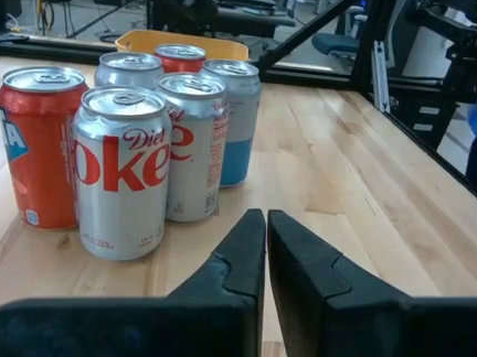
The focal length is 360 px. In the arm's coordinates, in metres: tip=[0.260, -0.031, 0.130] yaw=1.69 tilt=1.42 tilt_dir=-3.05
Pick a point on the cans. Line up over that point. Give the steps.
Cans: pixel (129, 142)
Going straight down, the gripper lands: below the image
Offset right in the image ≈ -0.070 m
Offset up in the image ≈ 0.109 m
Image right, in the arm's axes = (cos(yaw), sin(yaw)) = (cos(1.69), sin(1.69)) = (-0.119, 0.993)
Image up, in the arm's axes = (-sin(yaw), cos(yaw)) = (-0.993, -0.119)
Move = offset right * image right + offset up * image up = -0.070 * (-0.119, 0.993) + 0.109 * (-0.993, -0.119) = (-0.100, -0.082) m
New position = tip + move = (0.260, -0.031) + (-0.100, -0.082) = (0.160, -0.113) m
Distance to move = sqrt((-0.100)^2 + (-0.082)^2) = 0.129 m
Lined up before moving (within 0.02 m)? 0.129 >= 0.02, so no
